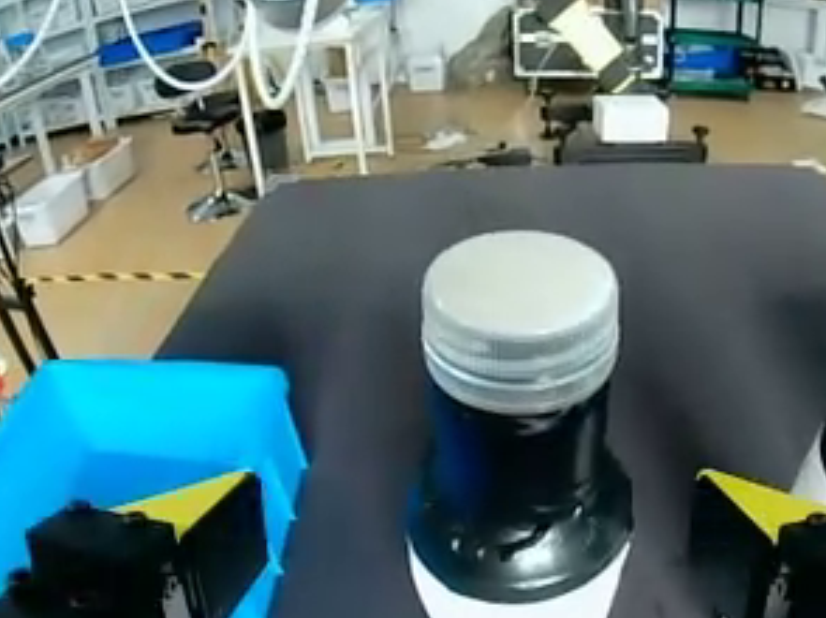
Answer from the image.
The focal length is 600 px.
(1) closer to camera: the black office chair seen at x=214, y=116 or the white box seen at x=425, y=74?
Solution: the black office chair
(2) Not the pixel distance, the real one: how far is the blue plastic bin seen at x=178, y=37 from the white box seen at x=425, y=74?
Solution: 192.6 cm or so.
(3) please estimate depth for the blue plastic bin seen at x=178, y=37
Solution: Looks like 365.6 cm.
